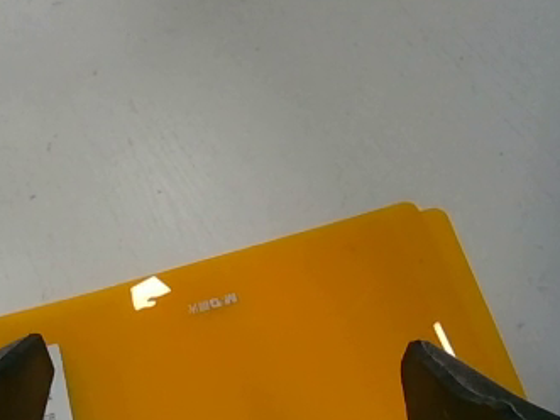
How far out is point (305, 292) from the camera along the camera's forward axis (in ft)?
1.082

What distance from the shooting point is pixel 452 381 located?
0.377 ft

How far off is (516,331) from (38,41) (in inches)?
13.02

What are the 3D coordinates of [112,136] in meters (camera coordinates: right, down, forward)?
(-0.097, -0.042, 0.386)

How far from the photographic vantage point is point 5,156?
1.254 feet

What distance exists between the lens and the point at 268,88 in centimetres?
39.8

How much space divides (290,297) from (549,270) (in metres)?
0.130

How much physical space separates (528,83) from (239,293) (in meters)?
0.206

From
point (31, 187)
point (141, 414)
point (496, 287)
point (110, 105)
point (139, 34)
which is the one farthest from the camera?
point (139, 34)

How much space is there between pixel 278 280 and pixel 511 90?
17.6 centimetres

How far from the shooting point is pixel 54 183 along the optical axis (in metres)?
0.372

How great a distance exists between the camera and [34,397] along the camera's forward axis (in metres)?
0.136

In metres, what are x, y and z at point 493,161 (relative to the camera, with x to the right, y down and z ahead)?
(0.115, -0.025, 0.367)

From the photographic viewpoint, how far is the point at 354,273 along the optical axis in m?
0.334

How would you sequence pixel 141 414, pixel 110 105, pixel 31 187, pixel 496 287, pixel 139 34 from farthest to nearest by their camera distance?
pixel 139 34 → pixel 110 105 → pixel 31 187 → pixel 496 287 → pixel 141 414

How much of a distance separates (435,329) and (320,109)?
0.144 meters

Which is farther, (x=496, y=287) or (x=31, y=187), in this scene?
(x=31, y=187)

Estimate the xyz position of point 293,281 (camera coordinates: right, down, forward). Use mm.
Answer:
(7, 37, 333)

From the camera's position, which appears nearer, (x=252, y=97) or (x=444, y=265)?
(x=444, y=265)

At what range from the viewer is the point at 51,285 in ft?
1.116

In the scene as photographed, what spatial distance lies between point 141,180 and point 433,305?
171mm

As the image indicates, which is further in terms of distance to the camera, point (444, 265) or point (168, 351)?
point (444, 265)

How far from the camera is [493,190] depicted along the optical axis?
14.08 inches
